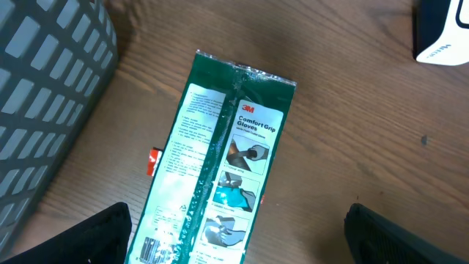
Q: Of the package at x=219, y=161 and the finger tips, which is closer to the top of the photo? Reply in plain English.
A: The package at x=219, y=161 is nearer the top of the photo than the finger tips.
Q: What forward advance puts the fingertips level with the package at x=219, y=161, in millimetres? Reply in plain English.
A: Looking down the gripper's axis, the fingertips are behind the package at x=219, y=161 by 179 millimetres.
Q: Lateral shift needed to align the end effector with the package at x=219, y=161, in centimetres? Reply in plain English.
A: The side-to-side move that centers the gripper on the package at x=219, y=161 is 2.1 centimetres left.
